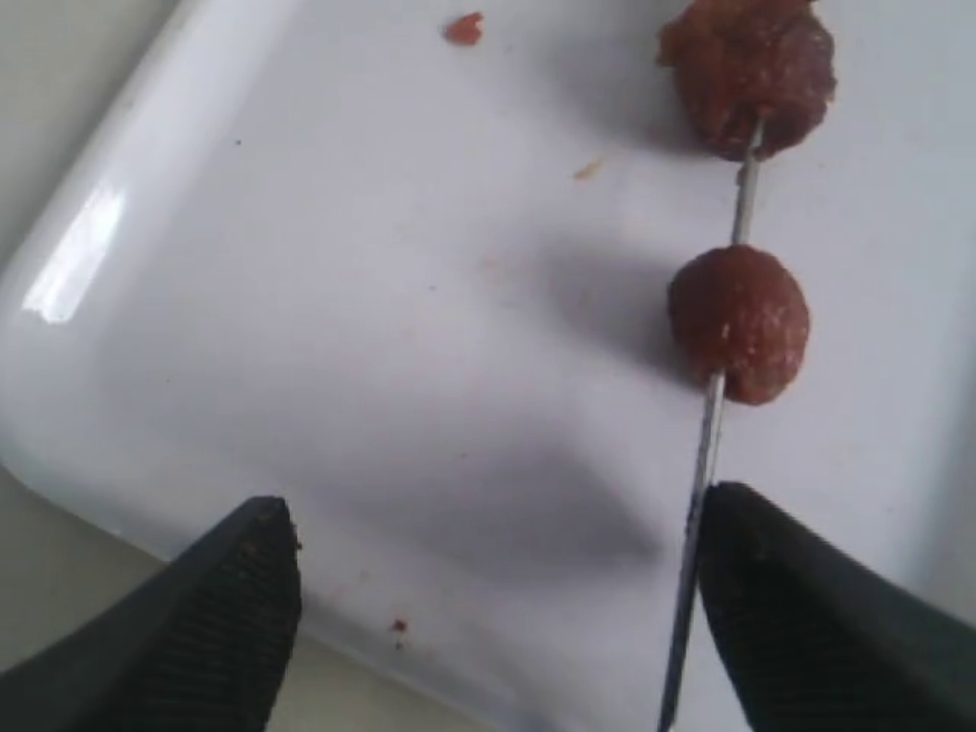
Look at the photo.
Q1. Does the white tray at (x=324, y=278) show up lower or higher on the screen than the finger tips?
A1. higher

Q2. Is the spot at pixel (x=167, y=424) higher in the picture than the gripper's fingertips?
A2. yes

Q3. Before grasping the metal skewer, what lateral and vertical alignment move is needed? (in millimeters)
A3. 49 right / 53 up

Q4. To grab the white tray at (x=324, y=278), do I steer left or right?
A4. left

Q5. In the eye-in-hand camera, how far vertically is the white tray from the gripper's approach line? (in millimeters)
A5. 31 up

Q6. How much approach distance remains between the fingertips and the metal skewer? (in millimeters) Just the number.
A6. 43

